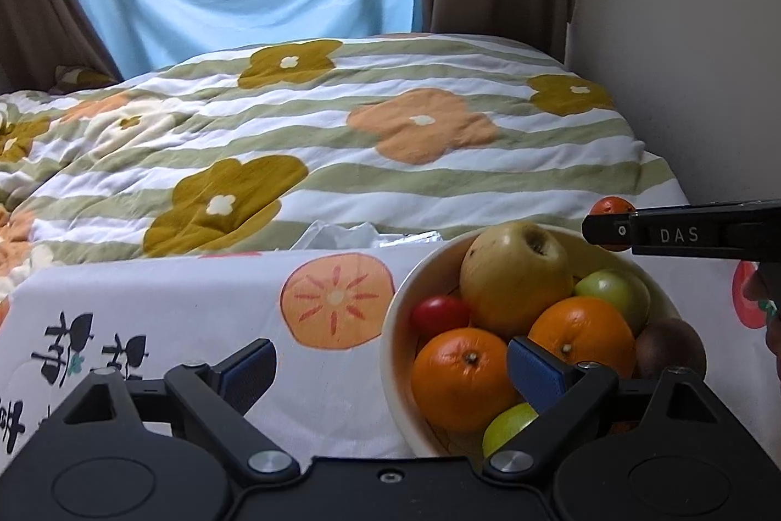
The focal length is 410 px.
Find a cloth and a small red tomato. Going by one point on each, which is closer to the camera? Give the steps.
Cloth: at (179, 310), depth ≈ 27.8 cm
Small red tomato: at (438, 315), depth ≈ 23.6 cm
Comparison: 23.6 < 27.8
Closer to the camera: small red tomato
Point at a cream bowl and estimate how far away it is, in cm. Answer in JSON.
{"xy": [399, 310], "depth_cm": 23.8}
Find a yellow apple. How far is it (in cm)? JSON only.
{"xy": [514, 276], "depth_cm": 22.1}
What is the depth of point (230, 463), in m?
0.062
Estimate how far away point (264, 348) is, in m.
0.138
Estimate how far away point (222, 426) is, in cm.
7.2
